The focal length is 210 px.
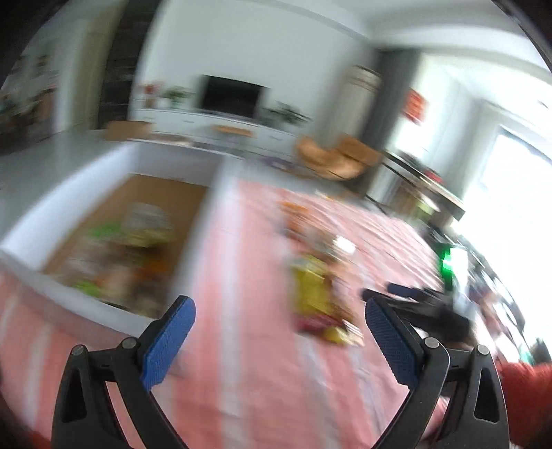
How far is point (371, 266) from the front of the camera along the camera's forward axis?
1.524 feet

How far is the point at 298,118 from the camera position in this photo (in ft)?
8.66

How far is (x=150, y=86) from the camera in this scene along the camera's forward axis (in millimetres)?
2005

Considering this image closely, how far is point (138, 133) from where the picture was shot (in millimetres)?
2060

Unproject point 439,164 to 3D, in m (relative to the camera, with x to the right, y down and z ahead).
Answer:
(2.364, -1.100, 2.350)

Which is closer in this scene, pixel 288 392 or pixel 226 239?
pixel 288 392

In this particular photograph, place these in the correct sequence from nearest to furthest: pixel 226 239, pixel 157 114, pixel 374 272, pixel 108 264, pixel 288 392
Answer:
pixel 288 392 → pixel 108 264 → pixel 226 239 → pixel 374 272 → pixel 157 114

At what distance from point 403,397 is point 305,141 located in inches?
88.40

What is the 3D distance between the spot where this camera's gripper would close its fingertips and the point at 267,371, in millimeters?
154

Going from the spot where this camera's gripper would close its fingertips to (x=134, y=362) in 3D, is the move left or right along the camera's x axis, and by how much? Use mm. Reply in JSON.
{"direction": "left", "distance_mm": 51}

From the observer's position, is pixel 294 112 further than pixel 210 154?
Yes

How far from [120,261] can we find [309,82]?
3.11 meters

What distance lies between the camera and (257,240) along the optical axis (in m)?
0.42

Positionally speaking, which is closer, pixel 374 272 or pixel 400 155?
pixel 374 272

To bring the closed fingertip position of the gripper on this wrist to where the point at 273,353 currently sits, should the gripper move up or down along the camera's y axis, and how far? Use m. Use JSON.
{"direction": "down", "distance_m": 0.110}

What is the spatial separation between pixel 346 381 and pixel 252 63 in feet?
10.45

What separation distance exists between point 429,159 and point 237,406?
10.818 feet

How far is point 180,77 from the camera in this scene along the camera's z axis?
205.4cm

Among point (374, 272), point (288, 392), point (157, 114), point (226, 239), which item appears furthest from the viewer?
point (157, 114)

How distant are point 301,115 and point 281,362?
3.06 meters

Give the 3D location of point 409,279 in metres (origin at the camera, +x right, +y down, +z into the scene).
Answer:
(0.343, 0.107, 0.477)

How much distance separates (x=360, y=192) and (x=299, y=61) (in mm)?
2009

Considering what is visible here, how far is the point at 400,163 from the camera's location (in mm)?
2077

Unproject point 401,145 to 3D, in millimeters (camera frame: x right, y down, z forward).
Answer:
(1534, -1157, 2158)

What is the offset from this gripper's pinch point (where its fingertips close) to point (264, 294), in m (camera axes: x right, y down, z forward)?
(-0.022, 0.050, 0.187)

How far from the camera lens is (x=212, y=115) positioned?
7.885 feet

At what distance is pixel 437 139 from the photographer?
212.5cm
